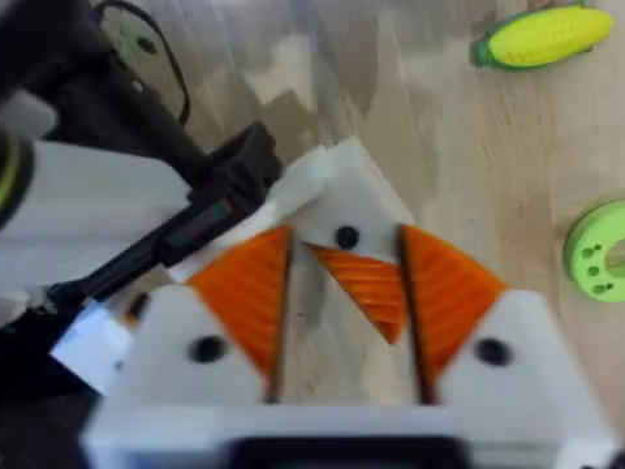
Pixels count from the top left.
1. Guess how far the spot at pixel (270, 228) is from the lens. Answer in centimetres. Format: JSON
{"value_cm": 18.1}
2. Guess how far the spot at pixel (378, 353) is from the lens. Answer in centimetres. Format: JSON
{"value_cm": 44.5}
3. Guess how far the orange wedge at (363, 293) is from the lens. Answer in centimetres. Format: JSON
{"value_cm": 21.5}
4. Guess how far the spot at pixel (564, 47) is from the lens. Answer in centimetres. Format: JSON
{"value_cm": 29.9}
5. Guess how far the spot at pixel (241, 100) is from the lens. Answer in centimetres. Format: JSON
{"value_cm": 35.3}
